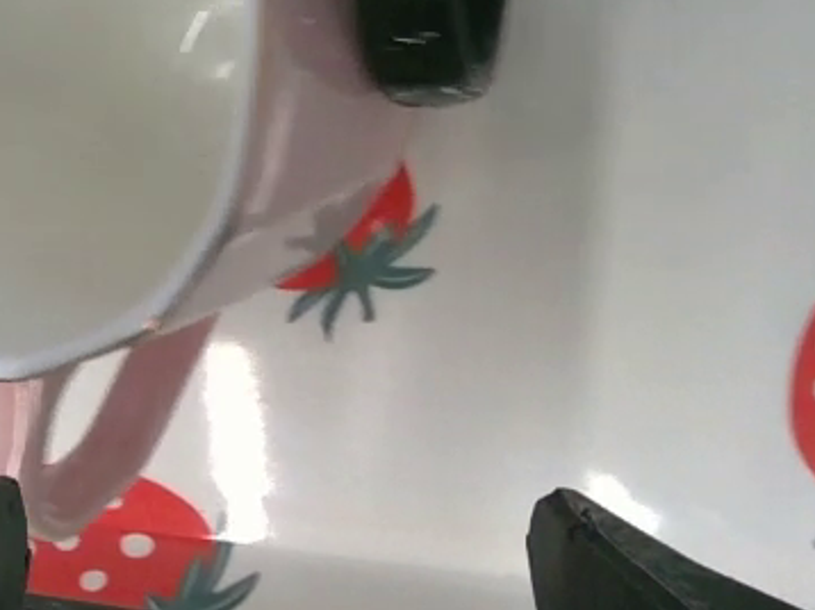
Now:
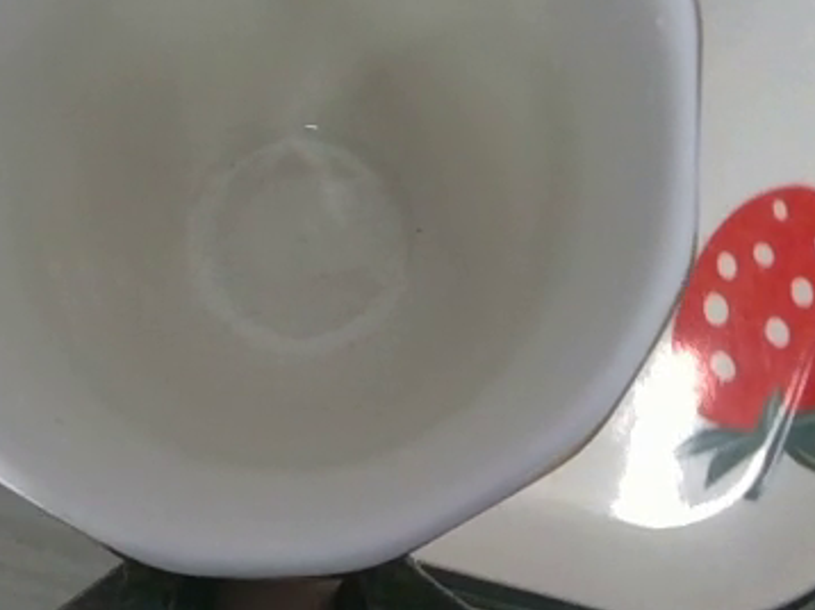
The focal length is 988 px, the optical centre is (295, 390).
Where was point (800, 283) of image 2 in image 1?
out of view
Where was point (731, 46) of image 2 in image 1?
[779, 145]
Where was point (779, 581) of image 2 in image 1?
out of view
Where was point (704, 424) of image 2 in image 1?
out of view
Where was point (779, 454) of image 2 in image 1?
out of view
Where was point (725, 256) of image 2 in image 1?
out of view
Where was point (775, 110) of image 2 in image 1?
out of view
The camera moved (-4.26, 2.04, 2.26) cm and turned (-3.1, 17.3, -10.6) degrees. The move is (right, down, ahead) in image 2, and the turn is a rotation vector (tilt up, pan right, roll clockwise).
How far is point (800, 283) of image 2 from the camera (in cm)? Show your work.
Match in image 1: out of view, so can't triangulate
Estimated depth ≈ 20.2 cm
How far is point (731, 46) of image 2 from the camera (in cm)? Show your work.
Match in image 1: (779, 145)
Lens distortion: small
Without the rotation = (779, 145) rotated by (3.1, -17.3, 10.6) degrees = (490, 174)
Parallax in x = 490 − 731 = -241 px
Pixels from centre = 490 − 295 = 195 px
Depth = (focal length × move right − pixels from centre × move ahead) ÷ parallax = (988 × (-4.26) − 195 × 2.26) ÷ (-241) = (-4208.88 − 440.7) ÷ (-241) = -4649.58 ÷ (-241) = 19.3 cm
